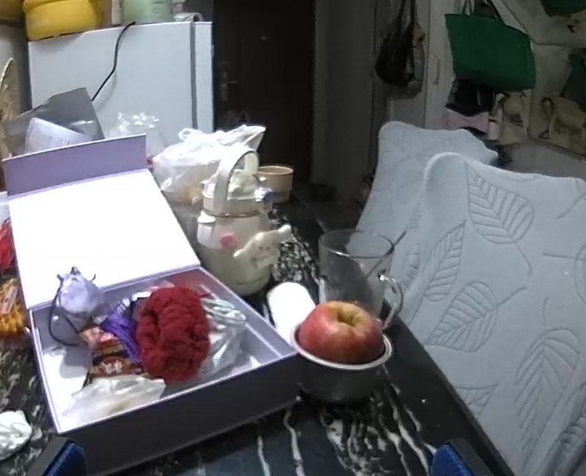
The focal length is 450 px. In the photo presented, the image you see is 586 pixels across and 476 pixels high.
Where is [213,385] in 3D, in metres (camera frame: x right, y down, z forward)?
(-0.064, 0.118, 0.342)

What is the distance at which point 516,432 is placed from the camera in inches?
18.19

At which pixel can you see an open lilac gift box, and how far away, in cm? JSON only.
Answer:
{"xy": [196, 413], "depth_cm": 33.9}

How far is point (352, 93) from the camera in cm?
346.2

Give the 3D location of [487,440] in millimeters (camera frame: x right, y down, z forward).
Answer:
(187, 181, 359)

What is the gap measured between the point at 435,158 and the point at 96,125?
1.878 ft

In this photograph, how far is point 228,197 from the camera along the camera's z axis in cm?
54.4

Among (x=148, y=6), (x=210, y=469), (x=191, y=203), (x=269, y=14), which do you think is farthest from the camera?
(x=269, y=14)

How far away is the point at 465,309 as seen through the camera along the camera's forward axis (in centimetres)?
59.3

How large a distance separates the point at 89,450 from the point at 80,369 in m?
0.155

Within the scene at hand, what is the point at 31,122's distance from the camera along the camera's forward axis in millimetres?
692

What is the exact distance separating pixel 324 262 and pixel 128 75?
0.891 metres

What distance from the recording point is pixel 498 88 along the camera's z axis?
188.2cm

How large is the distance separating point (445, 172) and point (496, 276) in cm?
18.3

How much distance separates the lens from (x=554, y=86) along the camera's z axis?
2.069 meters

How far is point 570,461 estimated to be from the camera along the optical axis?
1.301ft

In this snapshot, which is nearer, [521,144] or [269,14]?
[521,144]

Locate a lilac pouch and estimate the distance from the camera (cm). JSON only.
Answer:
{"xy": [77, 292], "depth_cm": 43.0}

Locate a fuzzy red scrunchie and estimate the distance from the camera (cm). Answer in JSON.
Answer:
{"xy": [172, 342], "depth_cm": 37.0}

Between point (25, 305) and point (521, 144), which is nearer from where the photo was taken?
point (25, 305)
